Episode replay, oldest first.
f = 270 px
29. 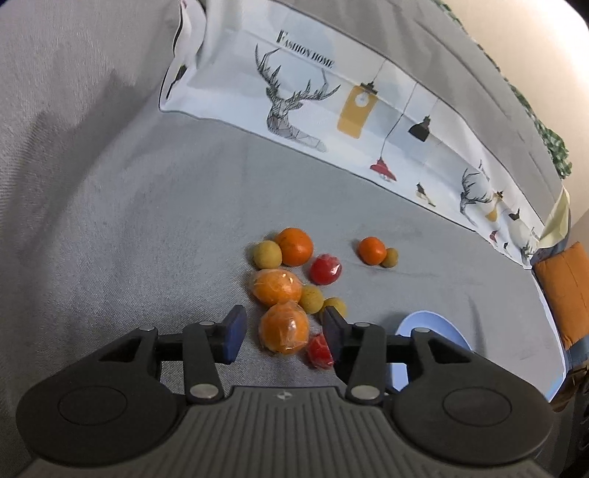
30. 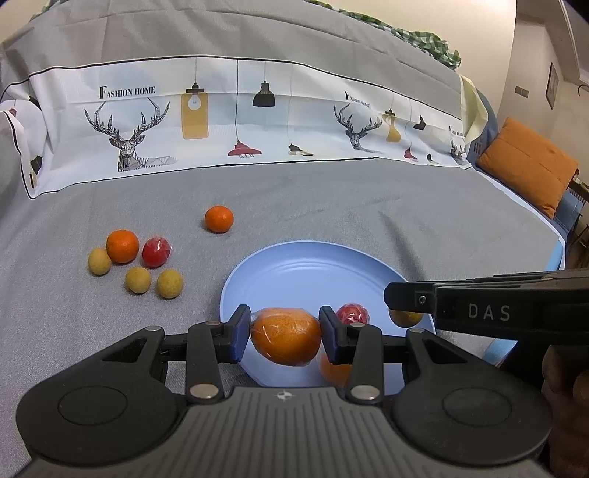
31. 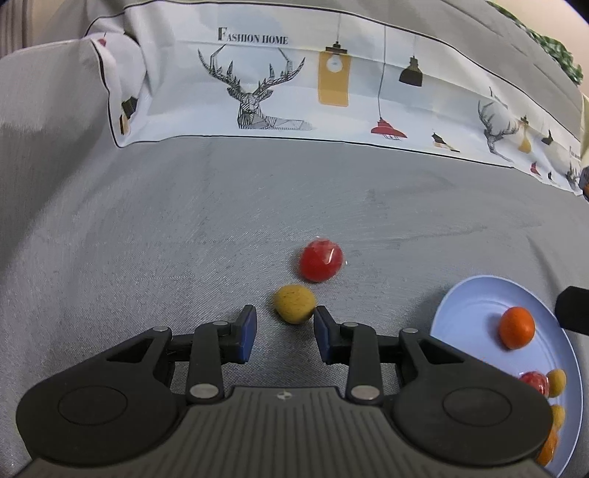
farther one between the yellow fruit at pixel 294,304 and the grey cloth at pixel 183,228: grey cloth
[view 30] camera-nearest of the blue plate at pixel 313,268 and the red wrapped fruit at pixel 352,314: red wrapped fruit
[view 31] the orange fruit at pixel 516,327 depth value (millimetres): 158
